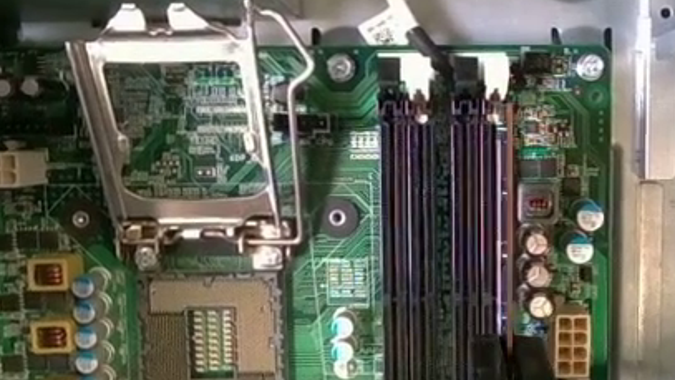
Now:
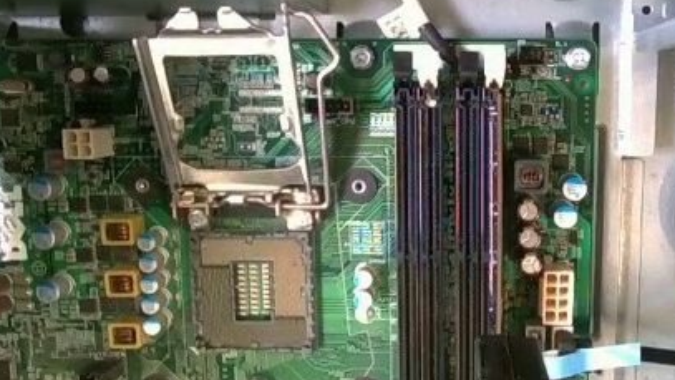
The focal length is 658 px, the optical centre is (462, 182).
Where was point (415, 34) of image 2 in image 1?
[402, 40]
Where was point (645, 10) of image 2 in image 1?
[665, 13]
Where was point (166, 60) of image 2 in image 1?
[108, 69]
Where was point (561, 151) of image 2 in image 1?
[572, 174]
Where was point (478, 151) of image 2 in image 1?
[477, 175]
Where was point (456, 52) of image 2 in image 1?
[451, 60]
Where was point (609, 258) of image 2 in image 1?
[627, 297]
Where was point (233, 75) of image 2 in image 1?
[190, 89]
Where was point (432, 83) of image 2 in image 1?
[423, 95]
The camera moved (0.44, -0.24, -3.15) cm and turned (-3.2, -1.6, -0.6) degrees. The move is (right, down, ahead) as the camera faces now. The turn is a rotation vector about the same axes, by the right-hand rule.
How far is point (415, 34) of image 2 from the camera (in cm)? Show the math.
In image 1: (402, 40)
Lens distortion: small
Corrected for the turn = (402, 40) rotated by (3.2, 1.6, 0.6) degrees = (421, 1)
Shift in y = 1 - 34 = -33 px
Pixels from centre = 1 - 182 = -181 px
Depth = (focal length * move down - pixels from centre * move ahead) / shift = (658 * (-0.24) - (-181) * (-3.15)) / (-33) = (-157.92 - 570.15) / (-33) = -728.07 / (-33) = 22.1 cm
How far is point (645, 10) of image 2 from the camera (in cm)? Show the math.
In image 1: (665, 13)
Lens distortion: small
Corrected for the turn = (665, 13) rotated by (3.2, 1.6, 0.6) degrees = (691, -26)
Shift in x = 691 - 645 = 46 px
Pixels from centre = 691 - 462 = 229 px
Depth = (focal length * move right - pixels from centre * move ahead) / shift = (658 * 0.44 - 229 * (-3.15)) / 46 = (289.52 - (-721.35)) / 46 = 1010.87 / 46 = 22.0 cm
